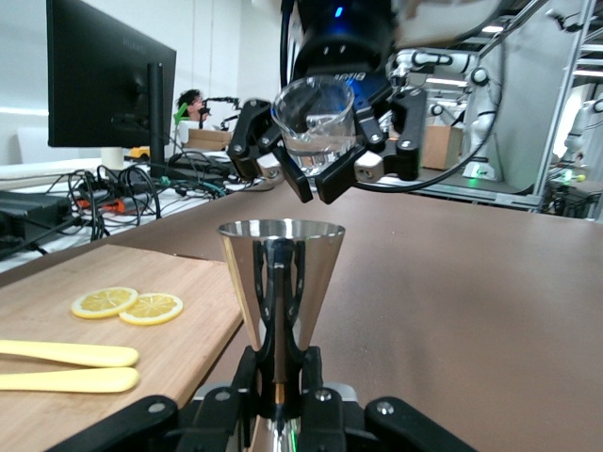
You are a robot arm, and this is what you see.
> The cup located at (x=313, y=113) width (cm)?
4.8 cm
> Could you figure out which of the jigger and the cup located at (x=313, y=113) is farther away?
the cup
> Compute the norm of the vector from the monitor located at (x=111, y=72) to the cup located at (x=313, y=113). Report lengths in cm.
89.7 cm
